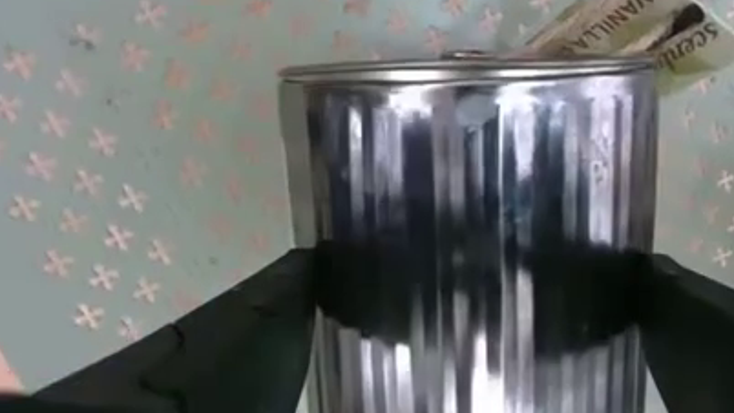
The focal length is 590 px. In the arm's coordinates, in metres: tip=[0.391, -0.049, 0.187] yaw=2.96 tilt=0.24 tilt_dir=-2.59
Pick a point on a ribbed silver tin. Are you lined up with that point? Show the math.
Ribbed silver tin: at (473, 247)
Where the gripper would land: (476, 276)
Gap right in the image ≈ -0.006 m
Gap up in the image ≈ 0.012 m
Image right, in the arm's axes = (cos(yaw), sin(yaw)) = (cos(2.96), sin(2.96)) = (-0.984, 0.181)
Image up, in the arm's axes = (-sin(yaw), cos(yaw)) = (-0.181, -0.984)
Move = gap right · image right + gap up · image up = -0.006 · (-0.984, 0.181) + 0.012 · (-0.181, -0.984) = (0.004, -0.013) m
Goal = tip + move = (0.391, -0.049) + (0.004, -0.013) = (0.395, -0.062) m
Length of the move = √(0.004² + (-0.013)²) = 0.014 m
Lined up (within 0.02 m)? 0.014 < 0.02, so yes
